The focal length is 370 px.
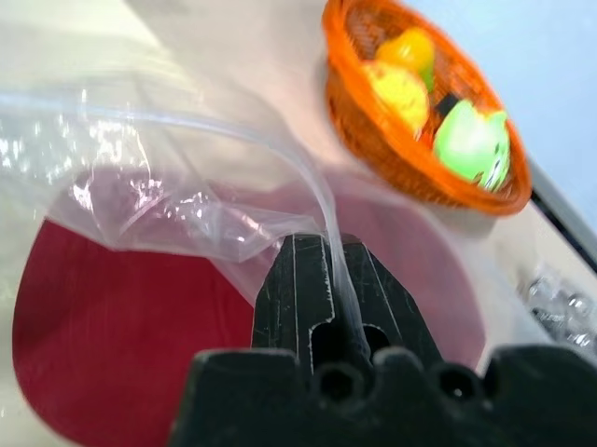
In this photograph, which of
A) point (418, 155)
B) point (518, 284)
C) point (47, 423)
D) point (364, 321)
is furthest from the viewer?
point (518, 284)

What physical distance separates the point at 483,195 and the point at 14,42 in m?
0.348

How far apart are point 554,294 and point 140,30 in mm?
445

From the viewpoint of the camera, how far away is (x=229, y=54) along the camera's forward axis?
324 millimetres

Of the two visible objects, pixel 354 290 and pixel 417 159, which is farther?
pixel 417 159

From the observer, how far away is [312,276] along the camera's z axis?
7.4 cm

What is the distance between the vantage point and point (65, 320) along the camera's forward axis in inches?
5.94

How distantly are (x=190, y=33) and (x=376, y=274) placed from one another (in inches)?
12.22

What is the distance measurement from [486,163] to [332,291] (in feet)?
1.008

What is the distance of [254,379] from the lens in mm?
57

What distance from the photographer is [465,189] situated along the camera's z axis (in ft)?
0.969

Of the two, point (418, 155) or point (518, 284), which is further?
point (518, 284)

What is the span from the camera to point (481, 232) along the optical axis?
0.399 m

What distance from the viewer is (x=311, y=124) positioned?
13.09 inches

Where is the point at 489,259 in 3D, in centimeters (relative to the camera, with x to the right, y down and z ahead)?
(20.1, 3.7, 38.0)

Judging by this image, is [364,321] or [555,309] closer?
[364,321]

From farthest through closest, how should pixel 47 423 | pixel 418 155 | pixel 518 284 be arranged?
pixel 518 284 > pixel 418 155 > pixel 47 423

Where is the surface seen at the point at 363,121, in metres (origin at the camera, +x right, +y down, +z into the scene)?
(0.054, -0.081, 0.293)

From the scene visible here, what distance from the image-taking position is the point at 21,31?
8.82 inches

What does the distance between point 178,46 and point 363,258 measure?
28.4 centimetres

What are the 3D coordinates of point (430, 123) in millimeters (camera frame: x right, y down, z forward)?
(127, -95, 347)

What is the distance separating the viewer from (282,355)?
0.060 metres

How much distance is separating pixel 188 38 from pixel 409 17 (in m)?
0.256
